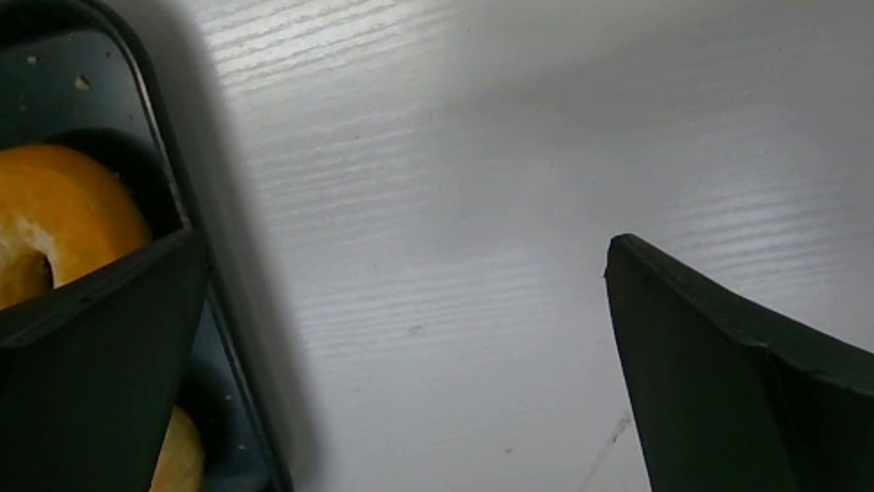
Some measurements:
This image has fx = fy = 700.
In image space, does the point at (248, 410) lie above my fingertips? No.
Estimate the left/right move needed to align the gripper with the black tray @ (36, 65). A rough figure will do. 0.15 meters to the left, roughly.
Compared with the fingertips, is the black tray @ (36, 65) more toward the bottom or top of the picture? The black tray @ (36, 65) is closer to the top edge than the fingertips.
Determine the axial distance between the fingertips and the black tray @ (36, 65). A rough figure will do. That'd be 0.12 meters.
